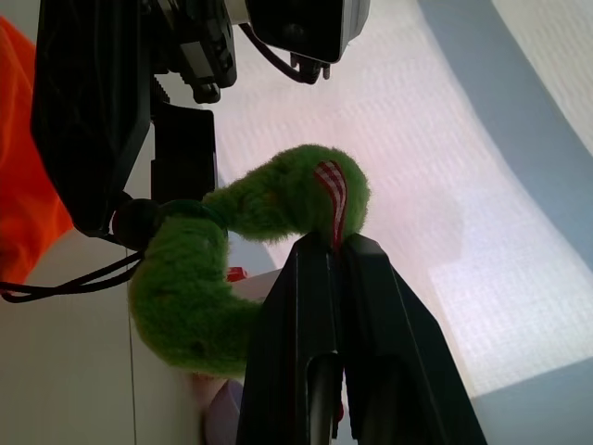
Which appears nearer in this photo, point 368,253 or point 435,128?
point 368,253

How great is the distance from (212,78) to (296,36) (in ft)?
0.123

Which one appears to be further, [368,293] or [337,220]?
[337,220]

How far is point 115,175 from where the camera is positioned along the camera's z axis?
0.093 m

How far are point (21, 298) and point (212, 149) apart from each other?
0.144 meters

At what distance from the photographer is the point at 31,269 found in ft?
0.721

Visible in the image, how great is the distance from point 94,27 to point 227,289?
7.2cm

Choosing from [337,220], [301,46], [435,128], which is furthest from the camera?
[435,128]

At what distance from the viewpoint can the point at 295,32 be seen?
0.142 metres

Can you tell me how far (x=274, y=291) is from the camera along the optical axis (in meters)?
0.077

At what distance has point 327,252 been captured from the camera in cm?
8.5

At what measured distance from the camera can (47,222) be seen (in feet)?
0.755

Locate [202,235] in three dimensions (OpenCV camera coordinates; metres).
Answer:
(-0.025, 0.004, 0.101)

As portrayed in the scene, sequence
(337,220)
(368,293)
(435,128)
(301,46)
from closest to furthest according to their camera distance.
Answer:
1. (368,293)
2. (337,220)
3. (301,46)
4. (435,128)

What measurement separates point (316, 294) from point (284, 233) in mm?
43

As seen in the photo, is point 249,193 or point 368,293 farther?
point 249,193

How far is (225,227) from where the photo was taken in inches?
4.32

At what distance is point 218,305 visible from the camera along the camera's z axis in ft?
0.309

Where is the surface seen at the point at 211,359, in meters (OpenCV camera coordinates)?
(-0.020, 0.035, 0.093)

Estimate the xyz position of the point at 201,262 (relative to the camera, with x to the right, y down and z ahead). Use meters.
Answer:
(-0.024, 0.011, 0.097)

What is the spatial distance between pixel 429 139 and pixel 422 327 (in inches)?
32.58

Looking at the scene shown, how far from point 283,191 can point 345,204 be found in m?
0.021

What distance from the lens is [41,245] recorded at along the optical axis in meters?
0.224
